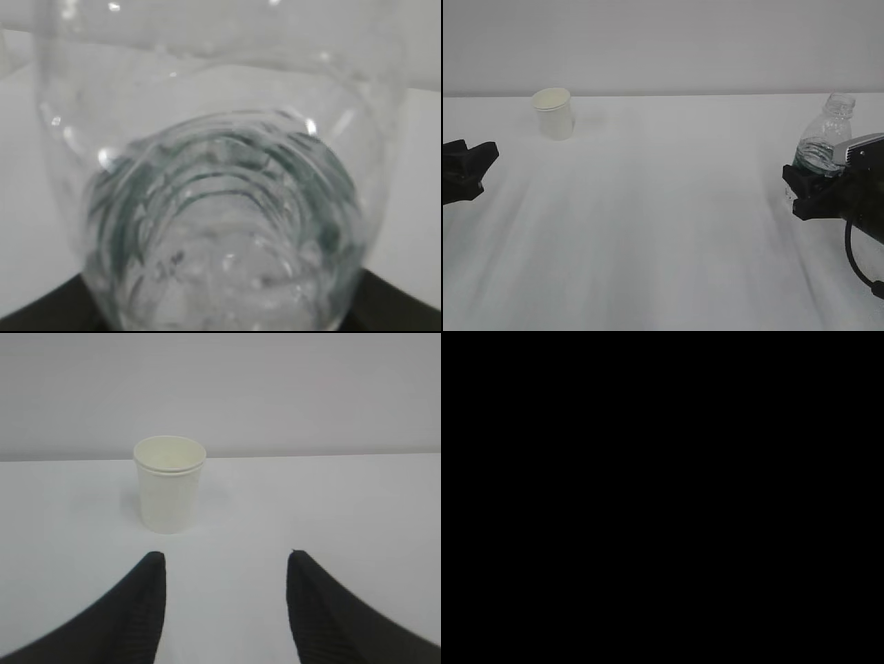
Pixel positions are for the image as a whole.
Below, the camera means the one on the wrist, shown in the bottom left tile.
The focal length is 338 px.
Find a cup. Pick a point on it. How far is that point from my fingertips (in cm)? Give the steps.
Where the fingertips would meet: pixel (227, 576), depth ≈ 12.0 cm
Cup: pixel (170, 484), depth ≈ 31.6 cm
Ahead = object depth − fingertip depth = 31.6 − 12.0 = 19.6 cm
Right of the fingertips ≈ -5.0 cm
Down from the fingertips ≈ -3.4 cm
Distance = √(ahead² + right² + down²) = √(19.6² + (-5.0)² + (-3.4)²) = 20.5 cm
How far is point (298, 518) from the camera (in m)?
0.41
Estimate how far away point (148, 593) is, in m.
0.10
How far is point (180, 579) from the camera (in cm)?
30.9
